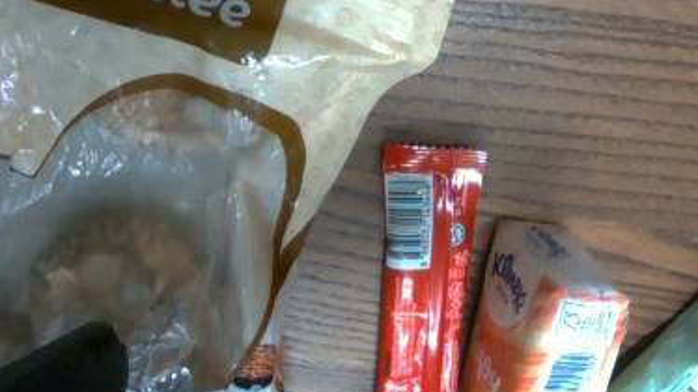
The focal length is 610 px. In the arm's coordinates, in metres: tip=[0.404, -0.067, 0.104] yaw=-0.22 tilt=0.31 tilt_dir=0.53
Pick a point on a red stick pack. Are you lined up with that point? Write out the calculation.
Red stick pack: at (430, 172)
Going straight down, the gripper lands at: (354, 166)
Offset right in the image ≈ 0.023 m
Offset up in the image ≈ -0.001 m
Image right, in the arm's axes = (cos(yaw), sin(yaw)) = (cos(-0.22), sin(-0.22)) = (0.976, -0.218)
Image up, in the arm's axes = (-sin(yaw), cos(yaw)) = (0.218, 0.976)
Move = offset right × image right + offset up × image up = 0.023 × (0.976, -0.218) + (-0.001) × (0.218, 0.976) = (0.022, -0.006) m
Goal = tip + move = (0.404, -0.067) + (0.022, -0.006) = (0.426, -0.073) m
Length of the move = √(0.022² + (-0.006)²) = 0.023 m
Lined up (within 0.02 m)? 0.023 ≥ 0.02, so no
